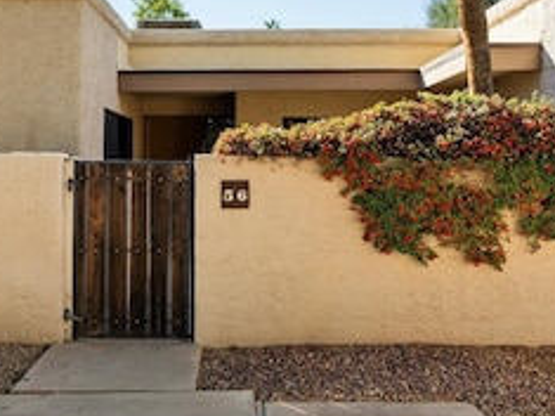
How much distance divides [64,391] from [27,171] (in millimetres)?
2224

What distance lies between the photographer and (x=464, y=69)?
10340mm

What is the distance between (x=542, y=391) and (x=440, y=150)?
6.93 ft

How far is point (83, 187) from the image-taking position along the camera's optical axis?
6696mm

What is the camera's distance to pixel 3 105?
9400mm

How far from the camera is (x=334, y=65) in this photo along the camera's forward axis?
13490mm

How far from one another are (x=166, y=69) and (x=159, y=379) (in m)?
8.69

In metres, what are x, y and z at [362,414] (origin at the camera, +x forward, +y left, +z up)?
(5.06, -0.57, -1.41)

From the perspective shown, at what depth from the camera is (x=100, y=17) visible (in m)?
10.5

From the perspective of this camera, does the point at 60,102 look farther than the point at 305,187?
Yes

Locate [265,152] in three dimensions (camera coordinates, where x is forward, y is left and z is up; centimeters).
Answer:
(644, 12, 52)

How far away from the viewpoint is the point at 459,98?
6.83m

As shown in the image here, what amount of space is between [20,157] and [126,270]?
1475 mm

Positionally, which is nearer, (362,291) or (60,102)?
(362,291)

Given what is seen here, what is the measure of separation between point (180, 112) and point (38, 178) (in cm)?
995

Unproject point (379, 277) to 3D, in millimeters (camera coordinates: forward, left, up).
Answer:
(6545, -897, -611)

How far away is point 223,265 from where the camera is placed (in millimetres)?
6504

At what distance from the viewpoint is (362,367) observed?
19.8 feet

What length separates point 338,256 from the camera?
6.52 metres

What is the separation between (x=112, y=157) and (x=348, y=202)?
634 centimetres

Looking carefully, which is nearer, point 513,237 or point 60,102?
point 513,237
